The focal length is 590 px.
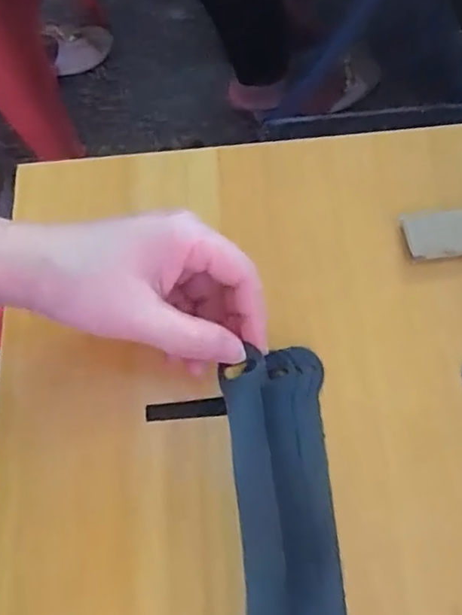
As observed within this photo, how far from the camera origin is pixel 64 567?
305mm

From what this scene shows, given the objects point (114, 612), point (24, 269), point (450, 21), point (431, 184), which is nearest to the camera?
point (24, 269)

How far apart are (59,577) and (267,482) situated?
0.10 metres

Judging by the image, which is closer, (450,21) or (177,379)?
(177,379)

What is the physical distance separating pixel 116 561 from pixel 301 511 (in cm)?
9.0

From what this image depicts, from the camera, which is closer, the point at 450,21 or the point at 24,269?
the point at 24,269

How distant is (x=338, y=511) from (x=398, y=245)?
14.6 centimetres

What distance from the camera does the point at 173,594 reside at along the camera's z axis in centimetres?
30.6

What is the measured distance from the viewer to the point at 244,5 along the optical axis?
3.118ft

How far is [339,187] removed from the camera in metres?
0.35

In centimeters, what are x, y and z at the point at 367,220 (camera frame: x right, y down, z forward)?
(8.2, -5.3, 34.6)

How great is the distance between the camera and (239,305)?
0.944 feet

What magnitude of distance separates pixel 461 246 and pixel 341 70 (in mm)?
756

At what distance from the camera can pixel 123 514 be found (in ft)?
1.02

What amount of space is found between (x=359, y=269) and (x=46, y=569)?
21.5 cm

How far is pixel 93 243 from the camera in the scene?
271mm

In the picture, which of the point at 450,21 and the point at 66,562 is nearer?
the point at 66,562

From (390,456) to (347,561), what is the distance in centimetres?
5.2

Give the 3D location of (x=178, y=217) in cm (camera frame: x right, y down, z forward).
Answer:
(-2.4, -4.3, 27.5)

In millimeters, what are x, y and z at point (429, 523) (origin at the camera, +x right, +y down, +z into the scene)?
(95, 101, 296)

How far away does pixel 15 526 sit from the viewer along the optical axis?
0.997 ft

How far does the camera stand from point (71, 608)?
0.990ft

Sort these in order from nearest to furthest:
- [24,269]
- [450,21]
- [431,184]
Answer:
[24,269]
[431,184]
[450,21]
